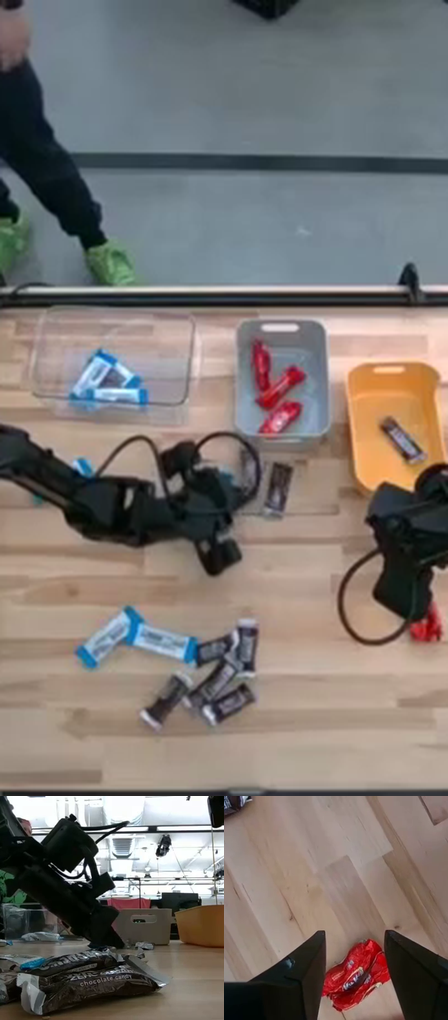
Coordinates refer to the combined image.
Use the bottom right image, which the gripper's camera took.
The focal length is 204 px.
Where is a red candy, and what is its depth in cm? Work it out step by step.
Position in the image: (355, 975)
Edges: (343, 960), (369, 994)
Size in the image = √((369 − 343)² + (994 − 960)²) = 43 px
True size ≈ 4.2 cm
Depth = focal length × true size ÷ size in the image = 204 × 4.2 ÷ 43 = 19.9 cm
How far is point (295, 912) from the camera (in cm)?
23.5
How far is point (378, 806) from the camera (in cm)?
20.4
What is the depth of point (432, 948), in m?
0.211
